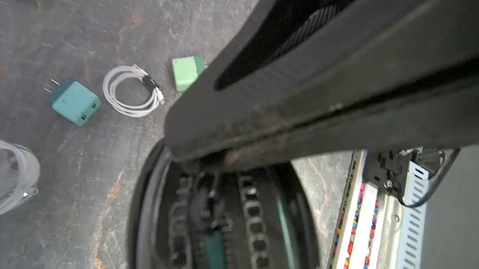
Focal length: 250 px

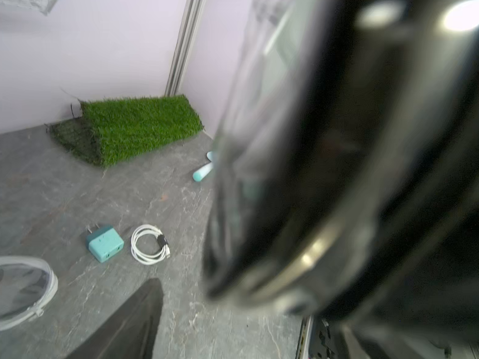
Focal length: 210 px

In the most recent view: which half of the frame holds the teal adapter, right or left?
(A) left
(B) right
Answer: (A)
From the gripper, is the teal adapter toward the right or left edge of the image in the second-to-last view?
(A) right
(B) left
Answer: (B)
